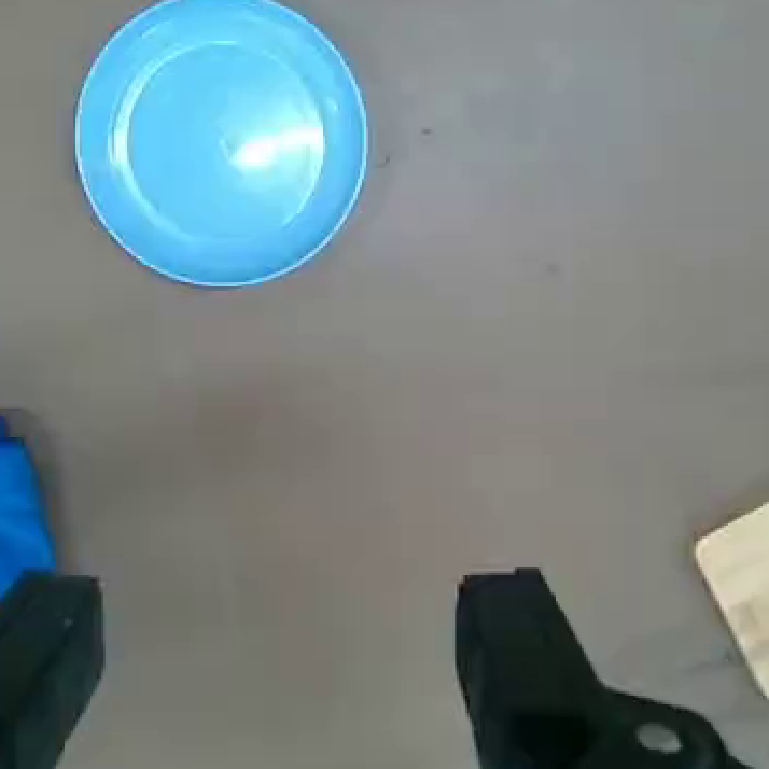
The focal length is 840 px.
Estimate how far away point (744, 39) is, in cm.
59.1
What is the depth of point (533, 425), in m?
0.626
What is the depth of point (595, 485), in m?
0.635
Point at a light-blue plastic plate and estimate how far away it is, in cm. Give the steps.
Location: (225, 134)
Edge pixels: (76, 138), (367, 138)
Span in the image = 367 - 76 = 291 px
Actual span: about 19.8 cm
Distance from the camera = focal length * actual span / span in the image = 840 * 19.8 / 291 = 57.2 cm
